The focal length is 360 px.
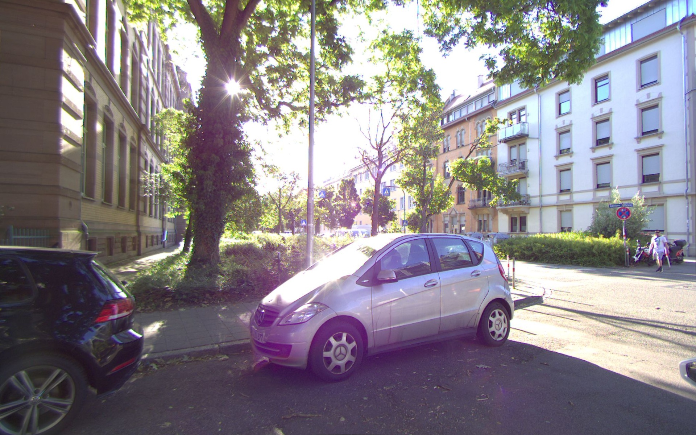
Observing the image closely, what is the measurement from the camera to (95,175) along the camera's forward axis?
12.1 metres

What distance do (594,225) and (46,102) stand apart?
25.0m

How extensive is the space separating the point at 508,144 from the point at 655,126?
43.1ft

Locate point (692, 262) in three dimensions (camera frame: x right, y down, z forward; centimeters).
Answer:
(1642, 197, 1712)

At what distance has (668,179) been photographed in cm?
2378

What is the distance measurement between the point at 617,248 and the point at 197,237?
19.1 meters

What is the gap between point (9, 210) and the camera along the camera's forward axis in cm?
836

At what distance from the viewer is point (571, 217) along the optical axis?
30.1m

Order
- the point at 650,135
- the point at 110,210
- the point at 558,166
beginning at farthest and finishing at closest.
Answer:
the point at 558,166 > the point at 650,135 > the point at 110,210

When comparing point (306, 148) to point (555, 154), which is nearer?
point (306, 148)

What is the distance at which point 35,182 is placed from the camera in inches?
335

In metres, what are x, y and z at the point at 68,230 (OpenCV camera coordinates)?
(-7.22, 0.25, 9.13)

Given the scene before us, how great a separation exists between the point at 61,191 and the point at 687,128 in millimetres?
32375

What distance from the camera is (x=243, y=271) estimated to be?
27.3 feet

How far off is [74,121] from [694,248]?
32.2 meters

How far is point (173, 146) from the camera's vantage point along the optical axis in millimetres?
18084

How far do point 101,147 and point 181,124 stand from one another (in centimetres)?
627

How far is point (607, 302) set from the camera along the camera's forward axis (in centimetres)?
782

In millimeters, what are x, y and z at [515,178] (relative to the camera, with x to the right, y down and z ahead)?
(16457, -3968, 35588)

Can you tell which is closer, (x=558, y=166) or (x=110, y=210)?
(x=110, y=210)

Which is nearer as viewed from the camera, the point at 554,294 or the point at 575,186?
the point at 554,294

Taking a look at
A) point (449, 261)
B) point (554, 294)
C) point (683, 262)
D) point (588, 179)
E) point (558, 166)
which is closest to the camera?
point (449, 261)

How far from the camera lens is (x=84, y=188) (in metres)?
11.6
